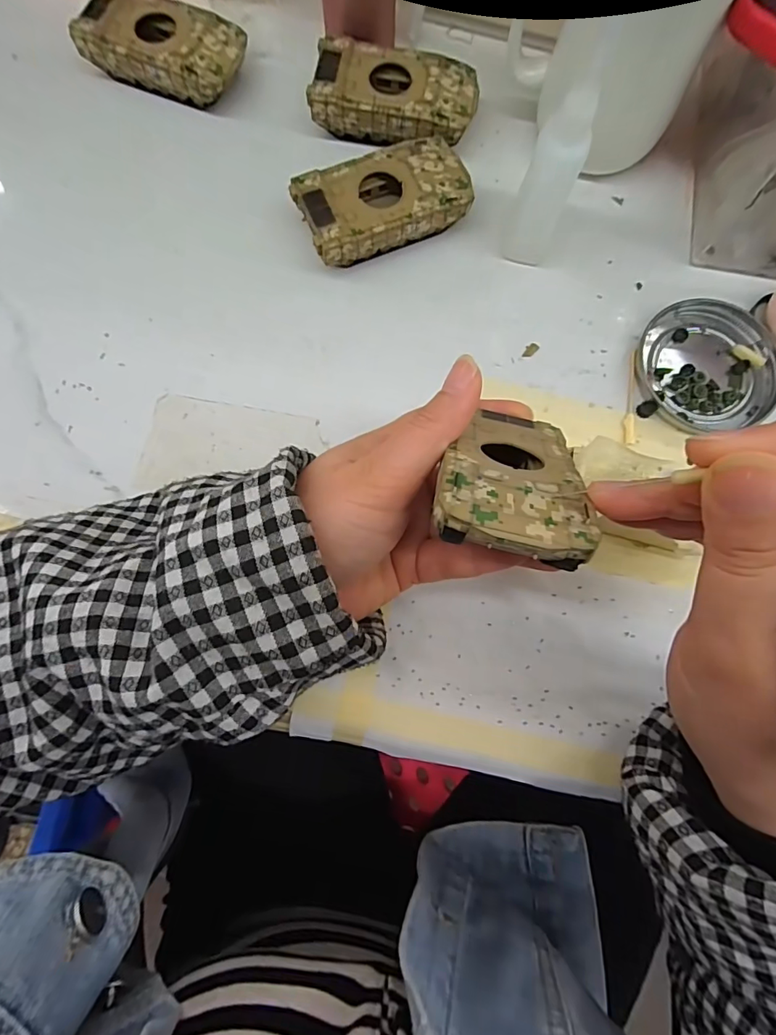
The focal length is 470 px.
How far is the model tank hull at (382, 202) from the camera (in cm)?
27.0
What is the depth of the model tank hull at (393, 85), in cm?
28.6
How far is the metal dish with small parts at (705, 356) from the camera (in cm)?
26.4
